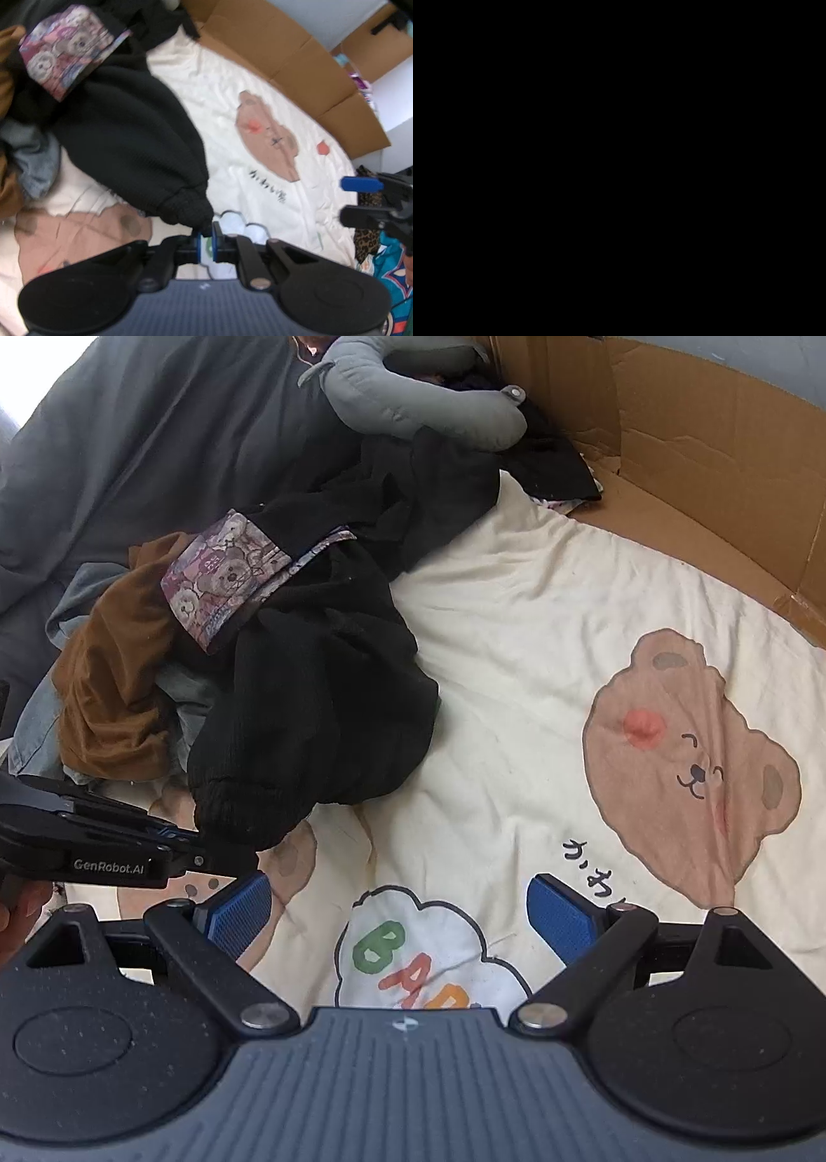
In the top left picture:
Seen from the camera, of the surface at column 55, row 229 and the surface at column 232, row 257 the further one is the surface at column 55, row 229.
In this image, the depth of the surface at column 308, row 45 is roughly 39.0 cm.
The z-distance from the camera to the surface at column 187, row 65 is 36.3 cm.
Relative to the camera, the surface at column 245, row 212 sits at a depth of 31.7 cm.
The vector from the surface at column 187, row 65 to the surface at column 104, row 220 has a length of 34.9 cm.
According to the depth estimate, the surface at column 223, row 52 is 47.9 cm from the camera.
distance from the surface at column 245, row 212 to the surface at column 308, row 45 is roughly 50.2 cm
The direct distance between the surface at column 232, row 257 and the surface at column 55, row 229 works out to 23.6 cm.
